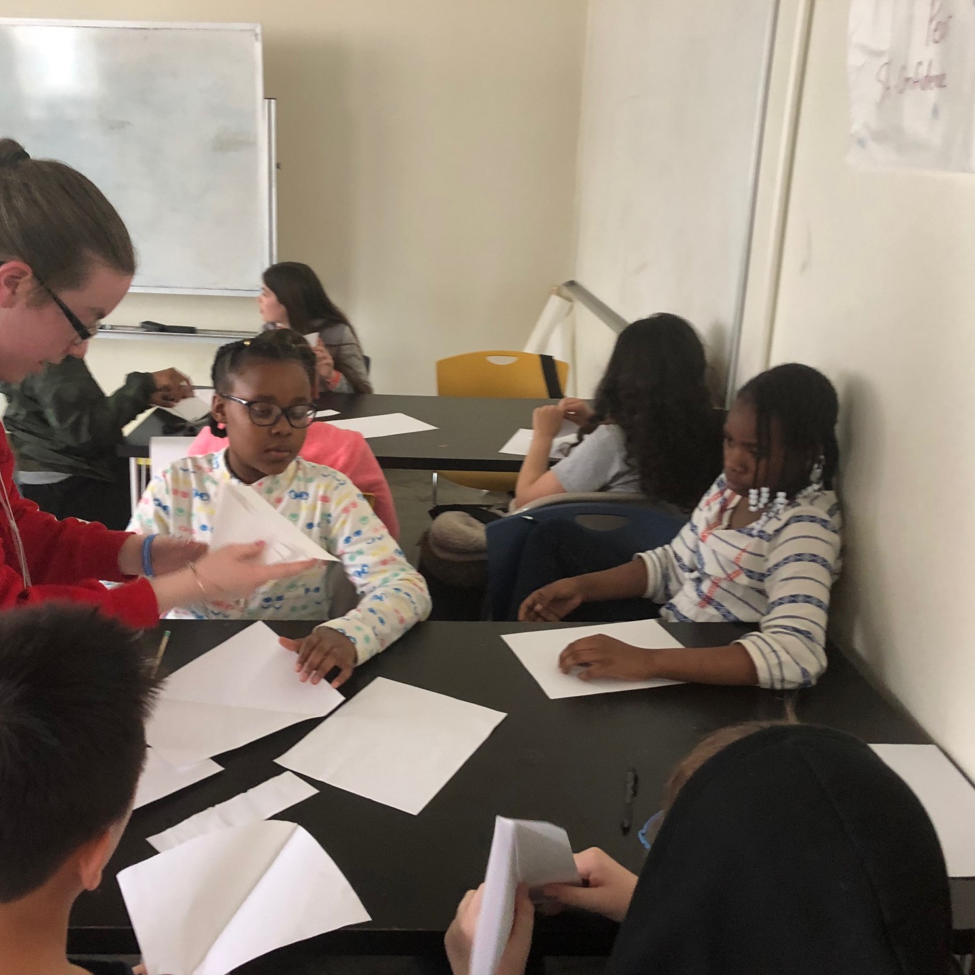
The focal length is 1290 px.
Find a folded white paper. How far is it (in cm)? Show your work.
Location: (393, 743)
Opposite edges: (276, 761), (500, 722)
Size in pixels = sqrt((500 - 276)^2 + (761 - 722)^2) = 227 px
Physical size ≈ 25.6 cm
Distance from the camera = focal length * physical size / size in pixels = 1290 * 25.6 / 227 = 145.5 cm
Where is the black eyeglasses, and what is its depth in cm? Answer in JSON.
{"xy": [61, 307], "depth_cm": 143.5}
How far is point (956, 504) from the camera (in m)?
1.51
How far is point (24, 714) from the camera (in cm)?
106.4
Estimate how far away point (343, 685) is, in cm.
156.3
